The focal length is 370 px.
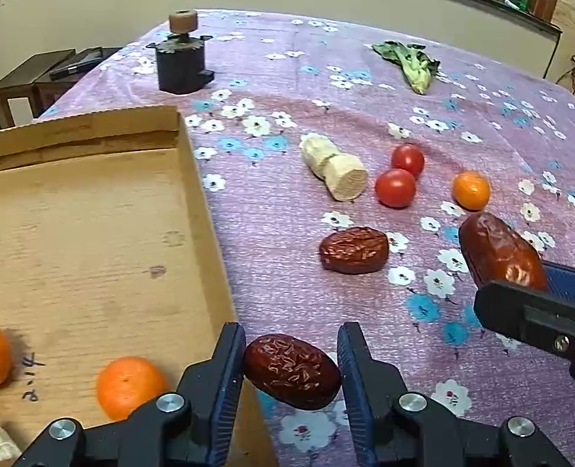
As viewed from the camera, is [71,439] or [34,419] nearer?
[71,439]

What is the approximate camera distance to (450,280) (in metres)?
0.23

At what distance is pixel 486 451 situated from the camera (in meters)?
0.06

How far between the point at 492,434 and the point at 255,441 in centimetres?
10.2

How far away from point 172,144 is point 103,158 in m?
0.06

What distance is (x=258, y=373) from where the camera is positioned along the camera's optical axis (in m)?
0.11

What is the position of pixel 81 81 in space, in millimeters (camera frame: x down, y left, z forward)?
(-198, 267, 394)

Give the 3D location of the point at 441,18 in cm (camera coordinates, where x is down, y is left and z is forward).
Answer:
(-80.5, -57.2, 111.7)

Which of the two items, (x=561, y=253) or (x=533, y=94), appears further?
(x=533, y=94)

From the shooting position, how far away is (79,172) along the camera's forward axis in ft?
0.86

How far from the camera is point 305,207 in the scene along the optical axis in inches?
10.51

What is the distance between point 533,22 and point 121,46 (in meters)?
1.68

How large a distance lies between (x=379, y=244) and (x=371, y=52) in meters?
0.45

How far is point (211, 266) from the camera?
0.20 metres

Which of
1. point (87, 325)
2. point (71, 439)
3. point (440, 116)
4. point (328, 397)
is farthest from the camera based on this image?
point (440, 116)

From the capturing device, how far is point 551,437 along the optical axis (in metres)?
0.15

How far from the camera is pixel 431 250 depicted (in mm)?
249

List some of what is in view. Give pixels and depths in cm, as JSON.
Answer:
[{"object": "dark jar", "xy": [180, 63], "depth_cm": 35.6}, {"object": "cardboard tray", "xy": [201, 206], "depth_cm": 21.9}]
